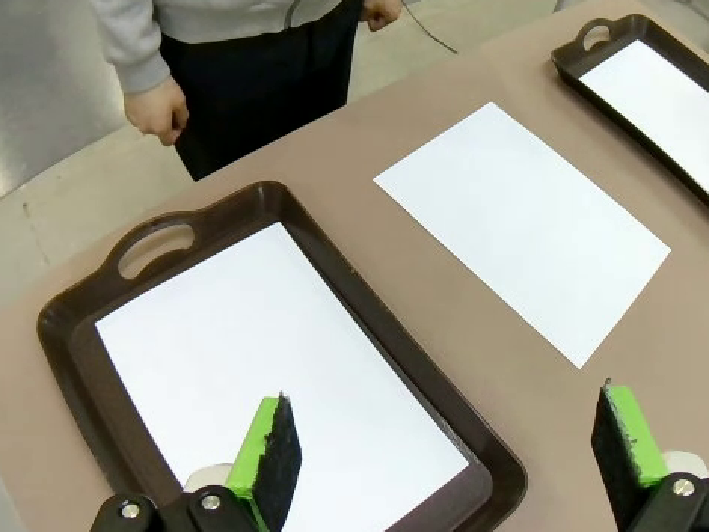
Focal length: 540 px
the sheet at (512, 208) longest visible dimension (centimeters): 29.5
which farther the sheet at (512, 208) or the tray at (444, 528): sheet
